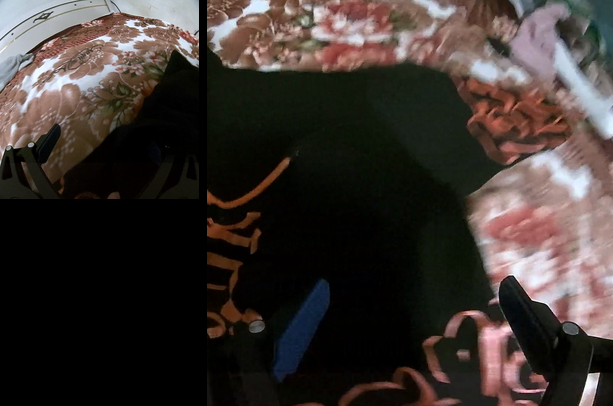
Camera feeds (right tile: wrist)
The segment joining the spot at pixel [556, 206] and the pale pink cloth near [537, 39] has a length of 61.8 centimeters.
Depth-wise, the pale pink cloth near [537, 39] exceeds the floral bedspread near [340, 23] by 19.8 centimeters.
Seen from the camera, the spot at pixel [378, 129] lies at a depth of 27.0 centimeters.
